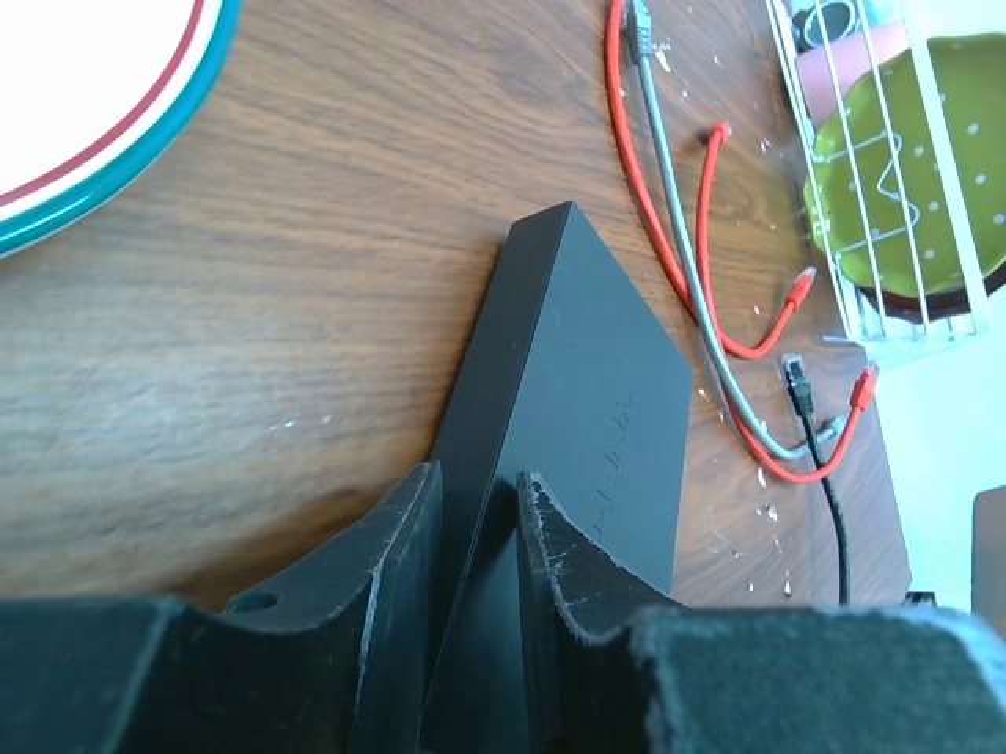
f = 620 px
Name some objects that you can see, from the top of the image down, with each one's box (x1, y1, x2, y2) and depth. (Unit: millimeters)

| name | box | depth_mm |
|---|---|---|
| white wire dish rack | [766, 0, 1006, 355] | 498 |
| white plate with teal rim | [0, 0, 239, 258] | 103 |
| pink cup | [795, 20, 909, 127] | 545 |
| green polka dot bowl | [803, 33, 1006, 311] | 455 |

